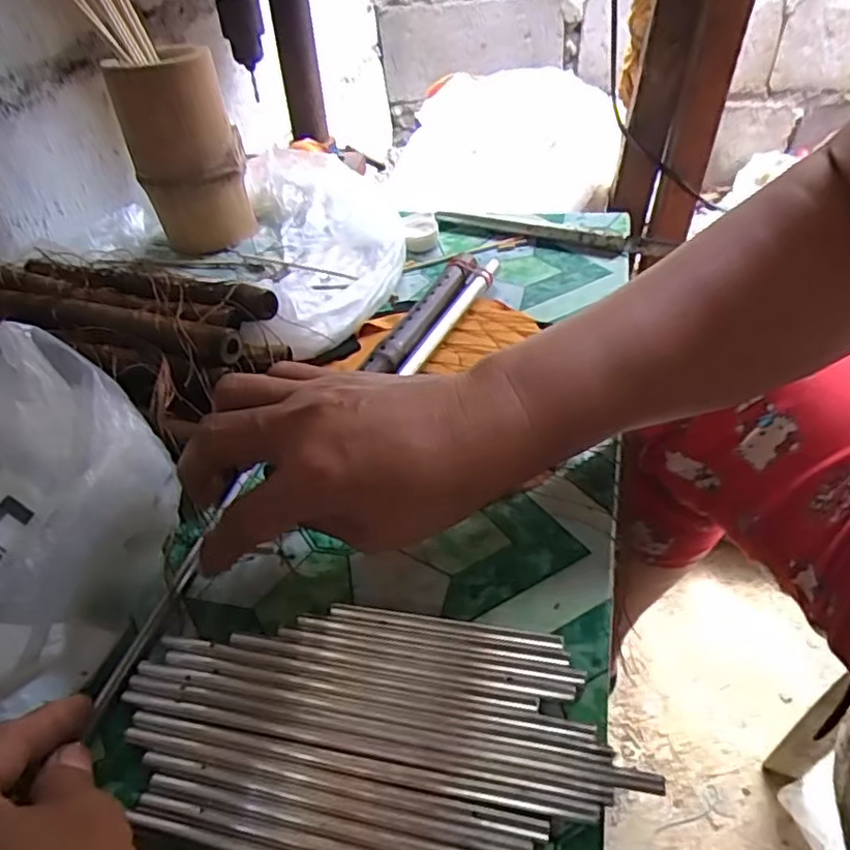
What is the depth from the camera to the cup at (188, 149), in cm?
53.9
